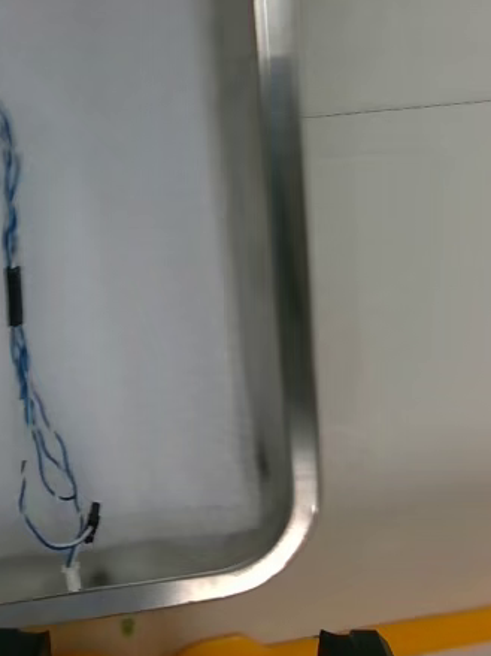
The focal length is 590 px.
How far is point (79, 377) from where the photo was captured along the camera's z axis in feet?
0.677

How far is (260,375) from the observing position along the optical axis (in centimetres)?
21.3

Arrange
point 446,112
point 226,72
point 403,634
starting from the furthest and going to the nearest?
1. point 403,634
2. point 446,112
3. point 226,72

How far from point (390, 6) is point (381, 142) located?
1.74 inches

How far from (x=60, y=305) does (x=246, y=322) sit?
0.217ft

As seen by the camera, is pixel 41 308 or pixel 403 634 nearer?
pixel 41 308

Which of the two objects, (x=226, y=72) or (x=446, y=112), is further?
(x=446, y=112)

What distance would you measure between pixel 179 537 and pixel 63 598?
4.8 cm

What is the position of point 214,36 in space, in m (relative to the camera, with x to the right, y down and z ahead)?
(-0.011, -0.095, 0.197)

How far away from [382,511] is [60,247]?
167 millimetres

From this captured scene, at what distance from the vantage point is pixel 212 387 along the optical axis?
217 millimetres

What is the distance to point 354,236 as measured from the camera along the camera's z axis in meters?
0.224

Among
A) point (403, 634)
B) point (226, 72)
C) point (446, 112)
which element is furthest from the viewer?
point (403, 634)

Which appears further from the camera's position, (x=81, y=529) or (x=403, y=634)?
(x=403, y=634)

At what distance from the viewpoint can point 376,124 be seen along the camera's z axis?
8.58 inches

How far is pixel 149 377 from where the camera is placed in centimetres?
21.2

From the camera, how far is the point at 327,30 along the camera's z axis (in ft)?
0.684

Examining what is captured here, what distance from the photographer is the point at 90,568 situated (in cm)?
20.4

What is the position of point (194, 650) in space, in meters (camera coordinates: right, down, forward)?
(-0.021, 0.136, 0.239)

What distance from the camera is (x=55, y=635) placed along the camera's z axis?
22.8 centimetres

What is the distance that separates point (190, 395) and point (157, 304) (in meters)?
0.036

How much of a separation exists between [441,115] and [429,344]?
0.084 meters

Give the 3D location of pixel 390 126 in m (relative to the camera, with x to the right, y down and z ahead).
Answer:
(0.051, -0.071, 0.219)
